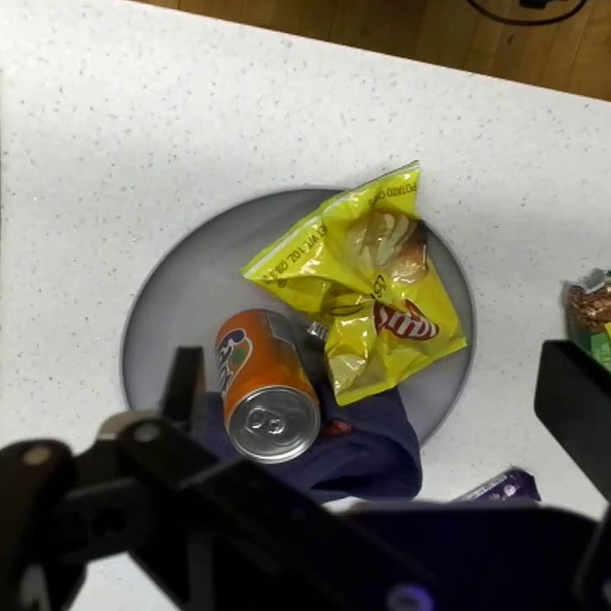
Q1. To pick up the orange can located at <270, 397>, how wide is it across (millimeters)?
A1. 52mm.

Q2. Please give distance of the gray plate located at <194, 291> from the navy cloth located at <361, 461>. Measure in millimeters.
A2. 159mm.

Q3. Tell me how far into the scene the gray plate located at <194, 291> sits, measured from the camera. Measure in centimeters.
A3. 43.1cm.

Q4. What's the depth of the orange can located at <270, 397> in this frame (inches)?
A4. 13.9in.

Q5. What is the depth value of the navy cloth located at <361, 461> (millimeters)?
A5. 404mm.

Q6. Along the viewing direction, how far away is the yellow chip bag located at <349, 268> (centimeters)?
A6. 38.9cm.

